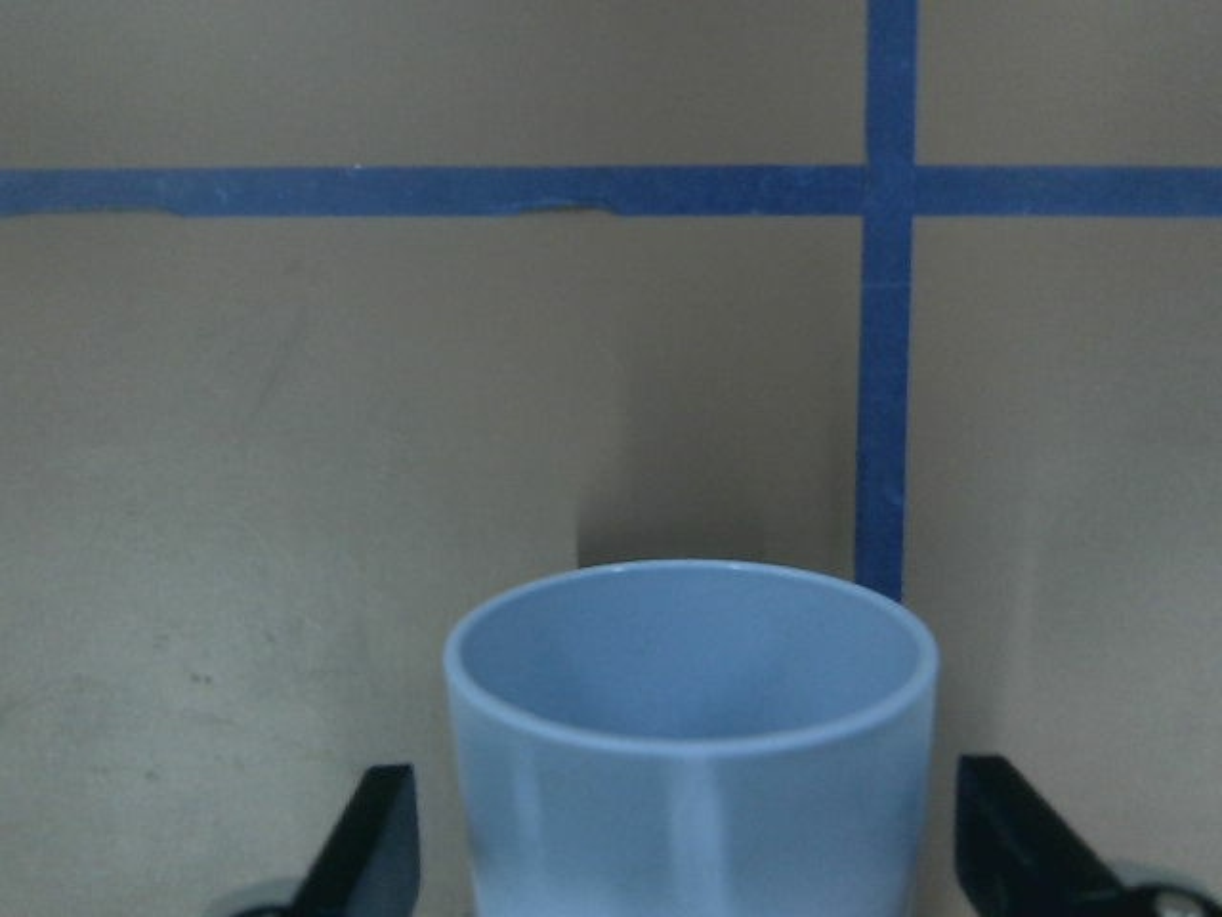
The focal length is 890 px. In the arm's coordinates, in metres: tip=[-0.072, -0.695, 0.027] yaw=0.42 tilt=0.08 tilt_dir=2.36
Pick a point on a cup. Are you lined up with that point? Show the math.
Cup: pixel (753, 707)
Going straight down, the gripper lands at: (681, 781)
Gap right in the image ≈ 0.015 m
Gap up in the image ≈ 0.007 m
Image right, in the arm's axes = (cos(yaw), sin(yaw)) = (cos(0.42), sin(0.42)) = (0.913, 0.408)
Image up, in the arm's axes = (-sin(yaw), cos(yaw)) = (-0.408, 0.913)
Move = gap right × image right + gap up × image up = 0.015 × (0.913, 0.408) + 0.007 × (-0.408, 0.913) = (0.011, 0.013) m
New position = tip + move = (-0.072, -0.695) + (0.011, 0.013) = (-0.061, -0.682) m
Distance to move = √(0.011² + 0.013²) = 0.017 m
Lined up (within 0.02 m)? 0.017 < 0.02, so yes
